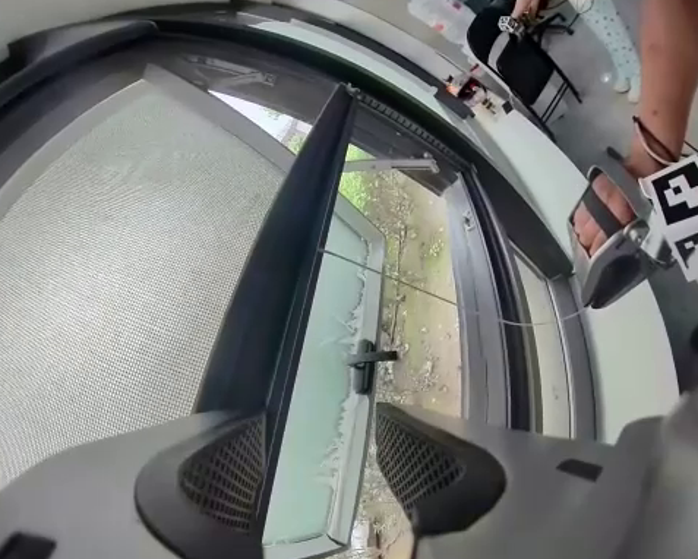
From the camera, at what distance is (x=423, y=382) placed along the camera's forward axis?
1412 millimetres

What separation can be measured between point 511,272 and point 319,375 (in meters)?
0.381

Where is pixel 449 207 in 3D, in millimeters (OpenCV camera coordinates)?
(245, -177, 513)

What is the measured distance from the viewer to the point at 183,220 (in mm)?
301

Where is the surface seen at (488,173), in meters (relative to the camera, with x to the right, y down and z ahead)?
(0.345, -0.264, 0.487)

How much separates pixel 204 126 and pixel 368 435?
0.752 meters

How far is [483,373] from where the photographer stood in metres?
0.293

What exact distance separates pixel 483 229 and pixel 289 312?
14.96 inches

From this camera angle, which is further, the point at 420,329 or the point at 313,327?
the point at 420,329

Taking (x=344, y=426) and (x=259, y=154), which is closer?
(x=344, y=426)

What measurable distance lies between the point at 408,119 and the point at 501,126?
61.74 inches

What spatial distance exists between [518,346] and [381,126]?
1.534 feet

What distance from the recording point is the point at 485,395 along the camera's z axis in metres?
0.272

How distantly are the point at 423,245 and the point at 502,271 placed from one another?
5.993 ft

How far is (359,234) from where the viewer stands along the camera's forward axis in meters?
0.665

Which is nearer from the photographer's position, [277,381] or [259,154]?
[277,381]

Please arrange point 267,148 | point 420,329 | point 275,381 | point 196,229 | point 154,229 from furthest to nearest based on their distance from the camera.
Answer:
point 420,329 → point 267,148 → point 196,229 → point 154,229 → point 275,381

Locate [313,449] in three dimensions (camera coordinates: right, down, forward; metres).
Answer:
(-0.060, 0.321, 0.342)

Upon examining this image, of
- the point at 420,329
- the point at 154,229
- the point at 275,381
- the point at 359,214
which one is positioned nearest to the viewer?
the point at 275,381

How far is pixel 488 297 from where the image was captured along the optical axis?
12.43 inches

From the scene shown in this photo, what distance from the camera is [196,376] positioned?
24.8 cm

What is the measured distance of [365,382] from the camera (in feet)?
1.461

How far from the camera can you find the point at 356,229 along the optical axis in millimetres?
650
